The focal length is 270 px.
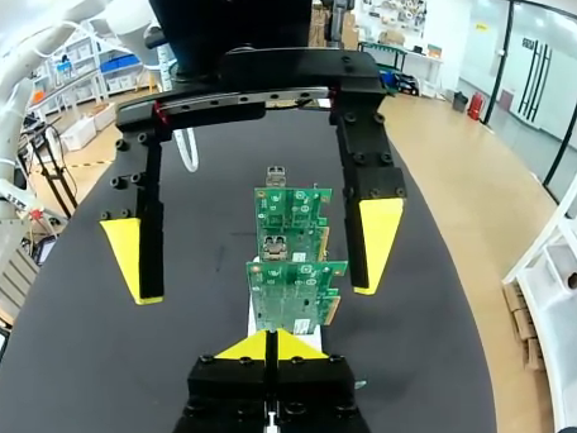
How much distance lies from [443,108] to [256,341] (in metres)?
4.207

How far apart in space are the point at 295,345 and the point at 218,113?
0.386ft

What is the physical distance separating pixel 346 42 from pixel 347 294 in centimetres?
343.6

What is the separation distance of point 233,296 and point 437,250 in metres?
0.305

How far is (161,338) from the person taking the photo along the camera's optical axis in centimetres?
25.7

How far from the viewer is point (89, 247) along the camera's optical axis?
0.350 metres

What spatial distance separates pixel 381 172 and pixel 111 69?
5.073 meters

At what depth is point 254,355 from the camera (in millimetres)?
87

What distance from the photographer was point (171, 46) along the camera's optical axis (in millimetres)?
102

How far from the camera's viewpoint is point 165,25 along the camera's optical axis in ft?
0.287

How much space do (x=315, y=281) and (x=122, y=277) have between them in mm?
286

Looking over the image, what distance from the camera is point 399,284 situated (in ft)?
1.059

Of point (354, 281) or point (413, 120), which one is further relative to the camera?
point (413, 120)

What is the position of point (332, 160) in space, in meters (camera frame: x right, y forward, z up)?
(0.089, 0.537, 0.116)

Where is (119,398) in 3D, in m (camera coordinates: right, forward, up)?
(-0.183, 0.196, -0.193)

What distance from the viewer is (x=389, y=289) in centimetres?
31.8

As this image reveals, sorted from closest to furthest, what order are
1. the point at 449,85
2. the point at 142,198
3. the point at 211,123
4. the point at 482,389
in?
the point at 142,198 < the point at 211,123 < the point at 482,389 < the point at 449,85

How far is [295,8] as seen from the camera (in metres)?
0.090

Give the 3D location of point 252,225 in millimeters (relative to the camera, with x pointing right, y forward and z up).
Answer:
(-53, 394, -14)

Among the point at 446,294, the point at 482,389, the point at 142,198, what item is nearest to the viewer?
the point at 142,198

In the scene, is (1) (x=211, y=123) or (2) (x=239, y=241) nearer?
(1) (x=211, y=123)

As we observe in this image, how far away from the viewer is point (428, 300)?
0.303 m

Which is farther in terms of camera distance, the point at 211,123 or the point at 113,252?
the point at 113,252
